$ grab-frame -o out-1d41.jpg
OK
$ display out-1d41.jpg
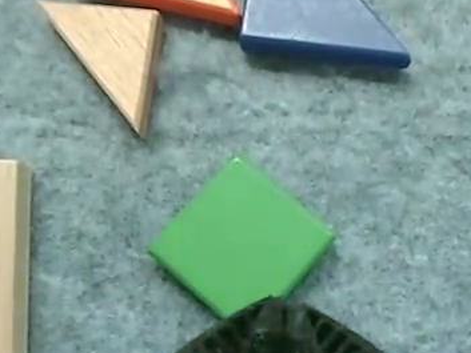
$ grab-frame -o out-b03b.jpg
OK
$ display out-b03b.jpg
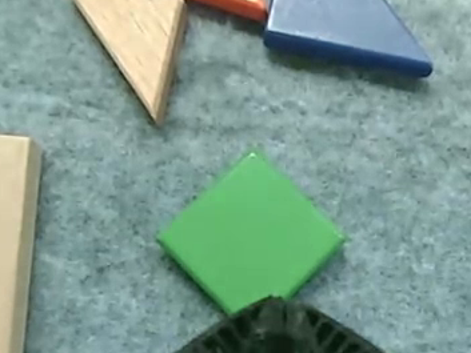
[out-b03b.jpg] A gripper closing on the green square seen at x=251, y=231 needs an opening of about 1.4 inches.
